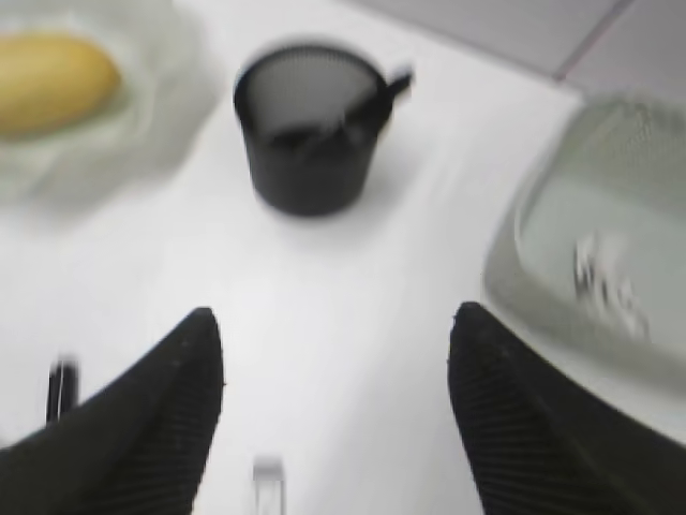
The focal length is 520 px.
Prompt: Does the waste paper at (607, 284) sit on the left-hand side of the gripper in this picture?
Response: No

